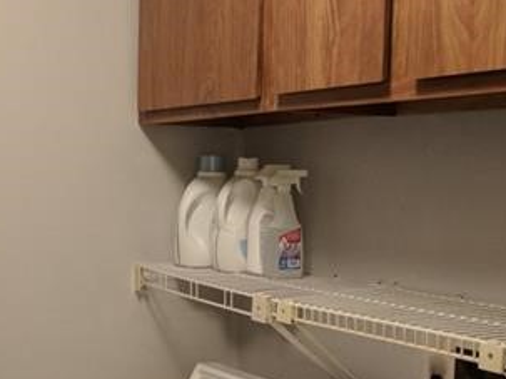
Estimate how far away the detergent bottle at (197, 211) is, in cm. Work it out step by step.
Opposite edges: (207, 155), (191, 267)
Real span ≈ 28.4 cm
Span in pixels = √((207 - 191)² + (267 - 155)²) = 113 px
Focal length ≈ 960 px
Depth = focal length × real span / span in pixels = 960 × 28.4 / 113 = 241.3 cm
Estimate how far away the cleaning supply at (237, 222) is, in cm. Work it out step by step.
Opposite edges: (244, 157), (226, 271)
Real span ≈ 28.0 cm
Span in pixels = √((244 - 226)² + (271 - 157)²) = 115 px
Depth = focal length × real span / span in pixels = 960 × 28.0 / 115 = 233.7 cm
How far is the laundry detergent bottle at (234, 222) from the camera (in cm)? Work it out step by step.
Opposite edges: (244, 157), (226, 271)
Real span ≈ 28.0 cm
Span in pixels = √((244 - 226)² + (271 - 157)²) = 115 px
Depth = focal length × real span / span in pixels = 960 × 28.0 / 115 = 233.7 cm
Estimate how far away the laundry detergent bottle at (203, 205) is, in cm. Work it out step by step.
Opposite edges: (207, 154), (191, 268)
Real span ≈ 28.6 cm
Span in pixels = √((207 - 191)² + (268 - 154)²) = 115 px
Depth = focal length × real span / span in pixels = 960 × 28.6 / 115 = 238.7 cm
